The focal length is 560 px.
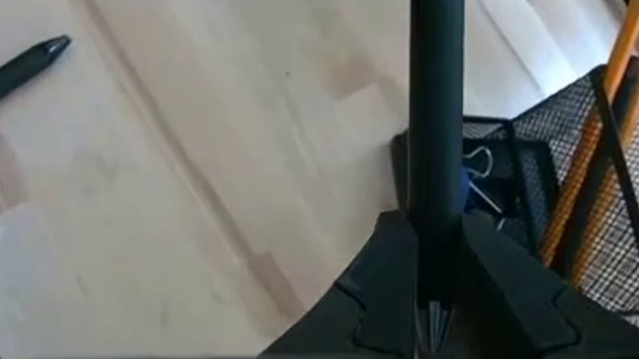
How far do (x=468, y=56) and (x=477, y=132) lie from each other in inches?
2.44

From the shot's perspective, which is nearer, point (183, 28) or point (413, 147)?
point (413, 147)

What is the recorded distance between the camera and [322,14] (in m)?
0.312

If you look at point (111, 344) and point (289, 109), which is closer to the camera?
point (111, 344)

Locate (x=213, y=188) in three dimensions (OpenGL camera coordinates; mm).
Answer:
(-47, -4, -264)

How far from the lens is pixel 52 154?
0.805 feet

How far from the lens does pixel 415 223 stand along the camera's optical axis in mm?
108

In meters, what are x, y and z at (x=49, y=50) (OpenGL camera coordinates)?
(-0.114, 0.055, -0.253)

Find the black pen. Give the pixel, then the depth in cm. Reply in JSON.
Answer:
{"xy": [437, 230], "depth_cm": 10.6}

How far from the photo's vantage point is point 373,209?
11.40 inches

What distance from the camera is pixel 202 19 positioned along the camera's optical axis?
28.6 cm

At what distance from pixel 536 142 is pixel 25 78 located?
0.247 meters

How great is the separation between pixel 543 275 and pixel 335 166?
0.215m

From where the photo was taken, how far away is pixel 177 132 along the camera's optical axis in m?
0.266

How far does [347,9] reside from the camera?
1.049ft

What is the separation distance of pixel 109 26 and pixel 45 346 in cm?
13.9

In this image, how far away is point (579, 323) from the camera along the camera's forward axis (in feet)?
0.205
